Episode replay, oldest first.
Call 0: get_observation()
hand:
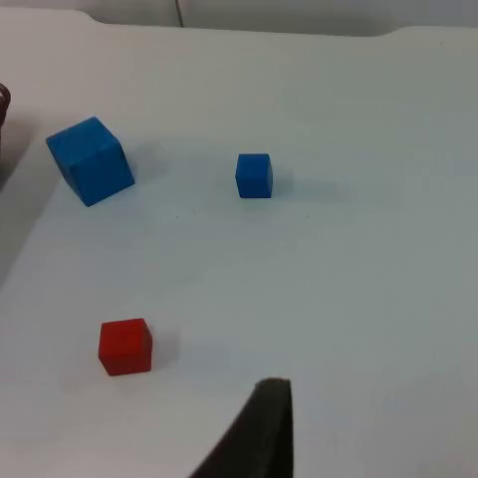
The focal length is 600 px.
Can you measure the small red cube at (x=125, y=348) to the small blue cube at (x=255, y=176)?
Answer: 190 mm
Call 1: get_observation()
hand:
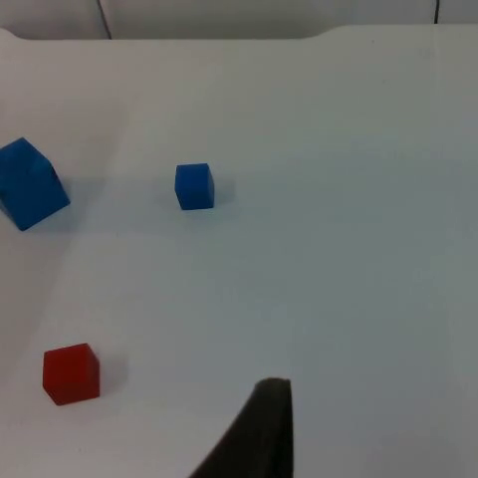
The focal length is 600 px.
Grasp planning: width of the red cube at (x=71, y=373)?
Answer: 39 mm
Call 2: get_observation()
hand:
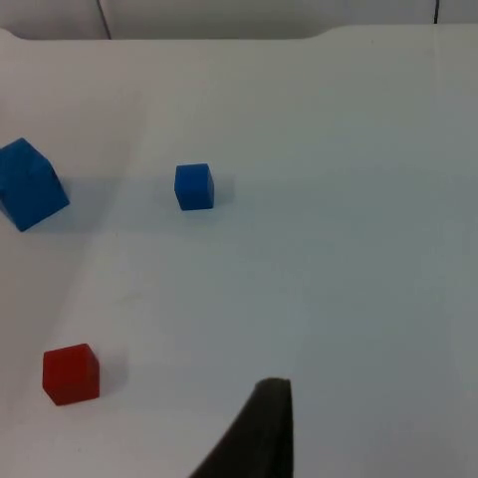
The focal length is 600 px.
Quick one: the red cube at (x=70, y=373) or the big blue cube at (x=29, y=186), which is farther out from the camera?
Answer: The big blue cube
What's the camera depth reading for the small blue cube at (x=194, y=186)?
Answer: 525 mm
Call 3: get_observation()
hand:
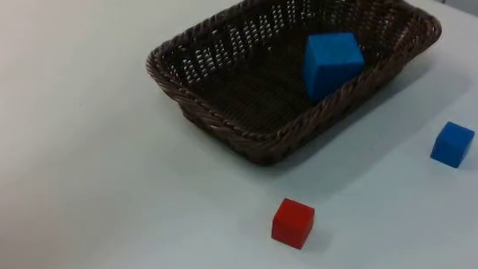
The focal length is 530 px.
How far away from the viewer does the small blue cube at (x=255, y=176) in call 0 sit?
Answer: 533 mm
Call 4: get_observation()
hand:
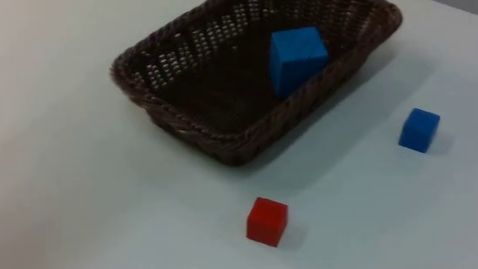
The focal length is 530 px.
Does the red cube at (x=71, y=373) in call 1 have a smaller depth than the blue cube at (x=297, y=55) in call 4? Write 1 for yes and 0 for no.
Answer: 1
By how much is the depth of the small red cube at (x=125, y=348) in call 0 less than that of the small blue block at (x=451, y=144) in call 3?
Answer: 95 mm
